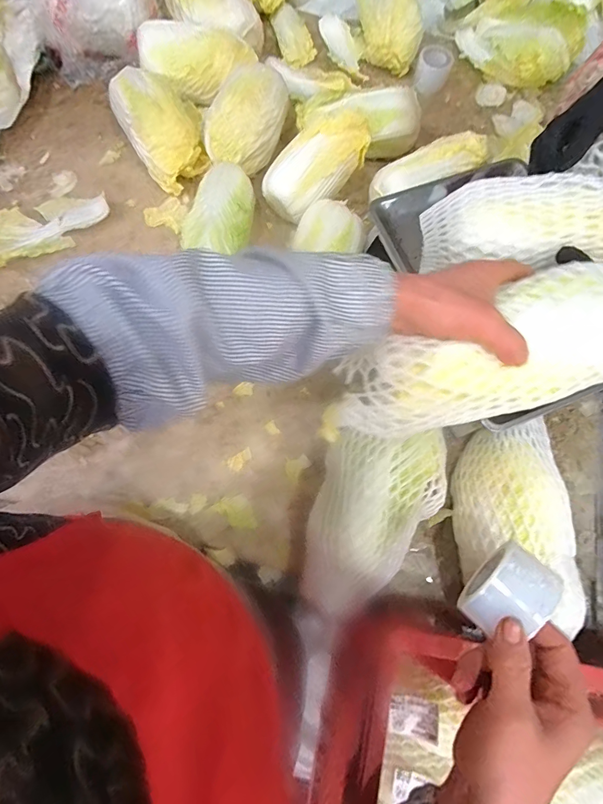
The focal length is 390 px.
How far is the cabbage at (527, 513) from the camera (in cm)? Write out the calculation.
Edges: (536, 419), (571, 641)
True size ≈ 25.5 cm
Size in pixels = √((571 − 536)² + (641 − 419)²) = 225 px
Depth = focal length × true size / size in pixels = 390 × 25.5 / 225 = 44.2 cm
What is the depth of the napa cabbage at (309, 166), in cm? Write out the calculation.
Edges: (362, 116), (274, 211)
True size ≈ 18.9 cm
Size in pixels = √((362 − 274)² + (211 − 116)²) = 129 px
Depth = focal length × true size / size in pixels = 390 × 18.9 / 129 = 57.1 cm
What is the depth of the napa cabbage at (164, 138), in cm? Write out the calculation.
Edges: (126, 66), (196, 176)
True size ≈ 20.4 cm
Size in pixels = √((196 − 126)² + (176 − 66)²) = 130 px
Depth = focal length × true size / size in pixels = 390 × 20.4 / 130 = 61.2 cm
